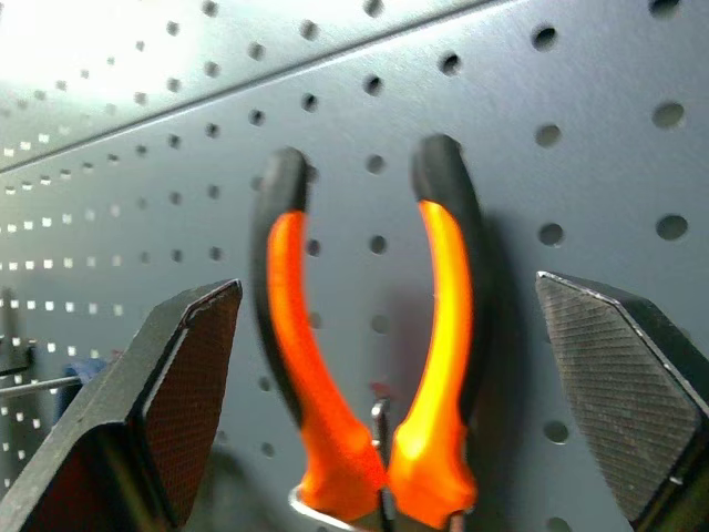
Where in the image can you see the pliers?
[334,436]

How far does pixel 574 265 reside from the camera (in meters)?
0.13

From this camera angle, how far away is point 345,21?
164 mm

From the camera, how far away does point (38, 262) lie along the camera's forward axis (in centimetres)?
29.8

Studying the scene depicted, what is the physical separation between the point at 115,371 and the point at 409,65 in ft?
0.44

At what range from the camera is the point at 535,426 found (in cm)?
13.5

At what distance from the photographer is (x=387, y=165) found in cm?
15.8

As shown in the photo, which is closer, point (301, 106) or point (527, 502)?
point (527, 502)

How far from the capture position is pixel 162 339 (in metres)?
0.07

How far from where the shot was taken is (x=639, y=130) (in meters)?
0.12

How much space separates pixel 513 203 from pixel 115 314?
222 millimetres

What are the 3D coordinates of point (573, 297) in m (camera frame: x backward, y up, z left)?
(-0.087, -0.007, -0.045)

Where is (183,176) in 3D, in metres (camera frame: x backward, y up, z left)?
(-0.216, 0.044, 0.082)

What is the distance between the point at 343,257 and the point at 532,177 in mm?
72

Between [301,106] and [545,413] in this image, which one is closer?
[545,413]

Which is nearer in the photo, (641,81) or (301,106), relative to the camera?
(641,81)

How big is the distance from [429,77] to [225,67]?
0.332ft

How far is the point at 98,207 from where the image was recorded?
0.842 feet
